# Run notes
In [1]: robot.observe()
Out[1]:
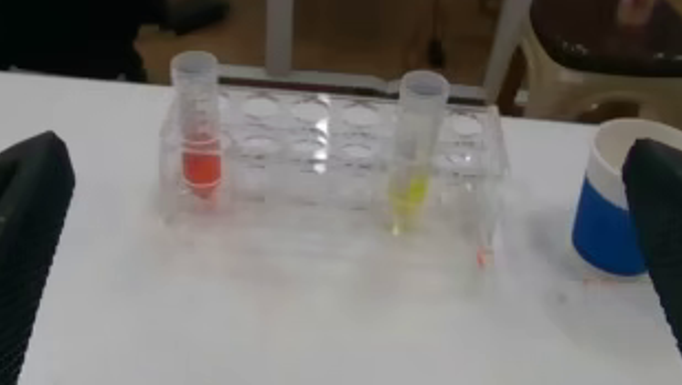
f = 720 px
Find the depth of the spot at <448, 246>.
0.525 m
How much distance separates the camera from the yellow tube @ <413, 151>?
0.486 m
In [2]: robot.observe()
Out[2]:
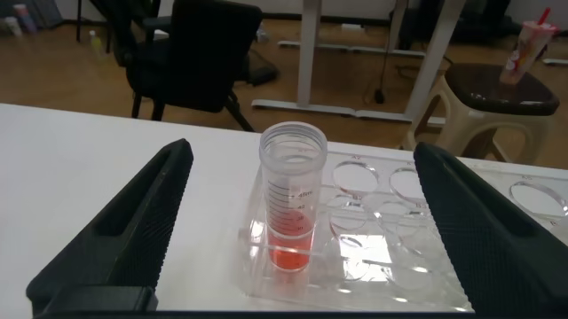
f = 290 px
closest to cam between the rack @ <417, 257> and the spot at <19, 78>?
The rack @ <417, 257>
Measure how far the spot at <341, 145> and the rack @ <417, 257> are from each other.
0.141 m
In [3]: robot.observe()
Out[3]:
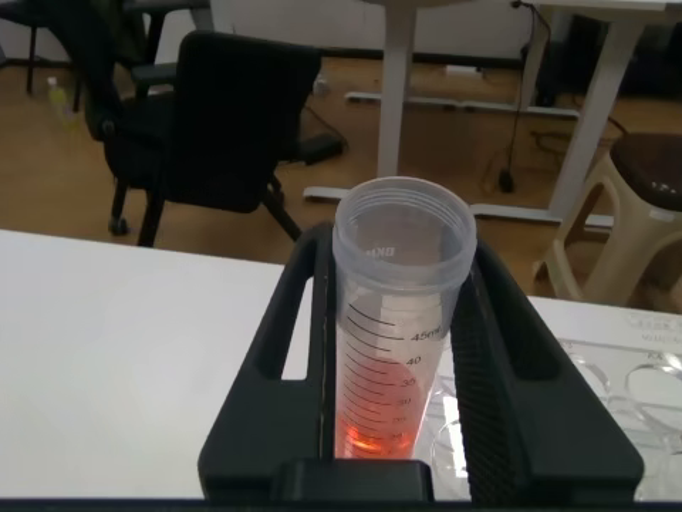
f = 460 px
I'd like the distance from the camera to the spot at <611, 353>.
0.268 m
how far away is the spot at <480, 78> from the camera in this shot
2.654 m
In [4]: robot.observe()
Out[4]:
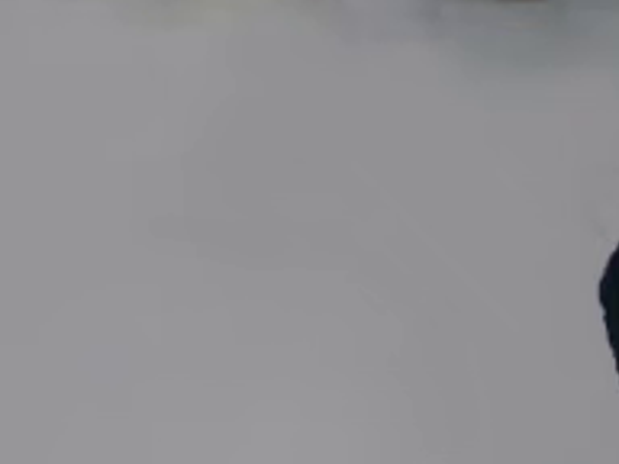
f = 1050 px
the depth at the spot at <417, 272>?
0.365 m
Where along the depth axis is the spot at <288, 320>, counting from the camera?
0.335 m
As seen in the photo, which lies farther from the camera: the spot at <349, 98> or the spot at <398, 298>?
The spot at <349, 98>
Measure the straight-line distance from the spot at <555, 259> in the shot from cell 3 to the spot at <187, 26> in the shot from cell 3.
1.541 m
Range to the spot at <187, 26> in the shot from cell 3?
1.754 m
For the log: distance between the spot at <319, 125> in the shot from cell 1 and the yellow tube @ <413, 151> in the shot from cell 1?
0.074 m
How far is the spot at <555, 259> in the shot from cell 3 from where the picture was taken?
1.223 m
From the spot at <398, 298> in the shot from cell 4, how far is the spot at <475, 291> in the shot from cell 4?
0.027 m
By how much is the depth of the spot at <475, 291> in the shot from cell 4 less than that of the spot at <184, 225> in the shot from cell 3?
1.200 m
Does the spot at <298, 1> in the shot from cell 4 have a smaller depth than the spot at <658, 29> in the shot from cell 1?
Yes
